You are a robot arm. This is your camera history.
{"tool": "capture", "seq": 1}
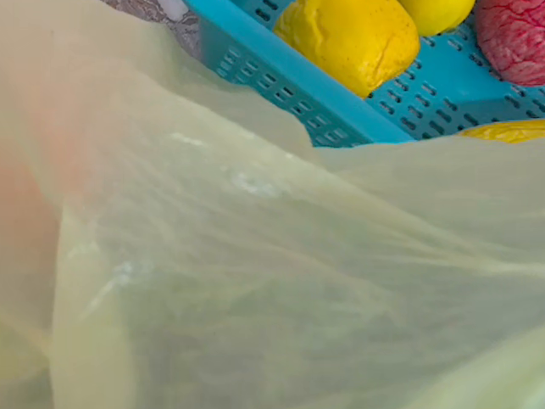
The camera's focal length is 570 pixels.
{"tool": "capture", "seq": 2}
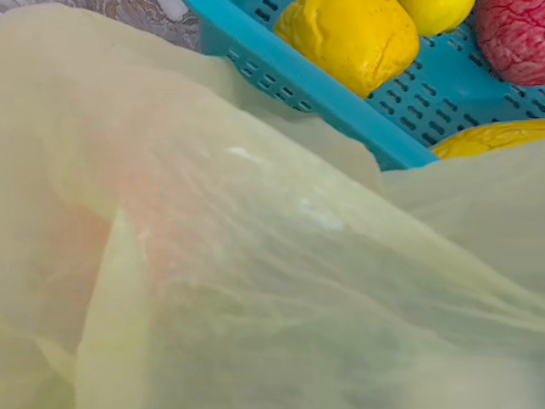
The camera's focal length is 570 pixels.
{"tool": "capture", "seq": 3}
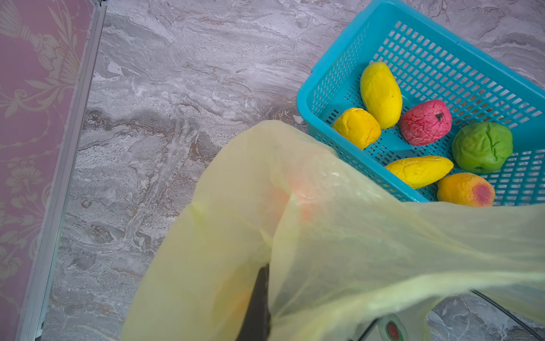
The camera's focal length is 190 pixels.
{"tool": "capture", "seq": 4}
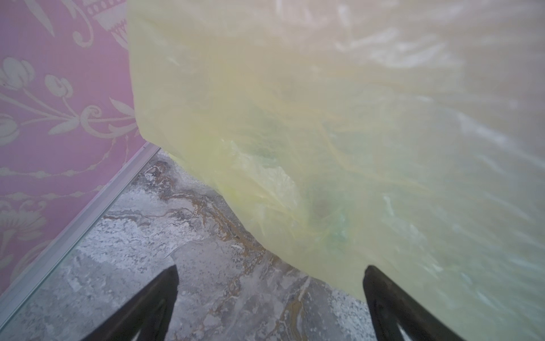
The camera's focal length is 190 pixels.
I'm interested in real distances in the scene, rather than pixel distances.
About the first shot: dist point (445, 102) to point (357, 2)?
About 4.4 inches.
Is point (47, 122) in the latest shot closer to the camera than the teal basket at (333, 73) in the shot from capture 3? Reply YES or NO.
YES.
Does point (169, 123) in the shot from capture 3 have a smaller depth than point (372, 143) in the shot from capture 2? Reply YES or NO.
NO.
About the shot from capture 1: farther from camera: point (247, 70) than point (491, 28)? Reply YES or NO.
NO.
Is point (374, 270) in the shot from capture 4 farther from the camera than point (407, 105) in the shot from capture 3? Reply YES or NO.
NO.
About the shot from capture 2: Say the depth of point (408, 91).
About 15.4 inches.
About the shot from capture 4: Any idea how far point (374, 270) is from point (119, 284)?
About 7.2 inches.
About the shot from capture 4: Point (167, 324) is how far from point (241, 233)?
About 3.7 inches.
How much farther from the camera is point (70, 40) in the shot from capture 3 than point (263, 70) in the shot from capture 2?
5.3 inches.
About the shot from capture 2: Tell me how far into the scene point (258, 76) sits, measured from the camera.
About 10.7 inches.
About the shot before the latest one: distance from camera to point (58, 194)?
About 11.7 inches.
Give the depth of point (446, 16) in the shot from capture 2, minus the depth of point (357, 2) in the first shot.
1.9 inches.
